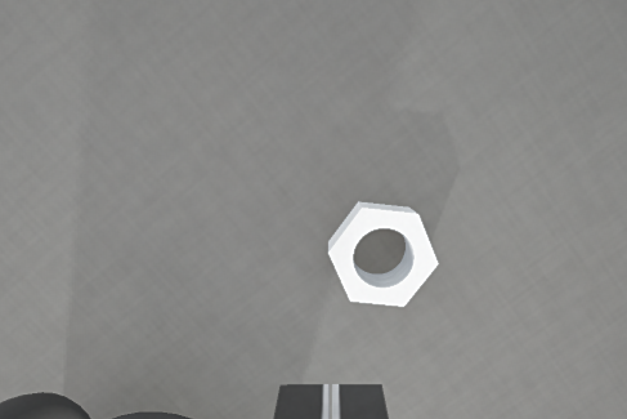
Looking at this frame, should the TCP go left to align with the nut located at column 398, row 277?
No

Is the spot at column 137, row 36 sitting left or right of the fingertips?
left

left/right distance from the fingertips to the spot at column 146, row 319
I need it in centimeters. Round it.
7 to the left

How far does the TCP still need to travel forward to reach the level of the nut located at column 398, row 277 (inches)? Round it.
2

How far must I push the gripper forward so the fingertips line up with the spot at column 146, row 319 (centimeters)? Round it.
6

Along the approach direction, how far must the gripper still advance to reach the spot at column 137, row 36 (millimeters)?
64

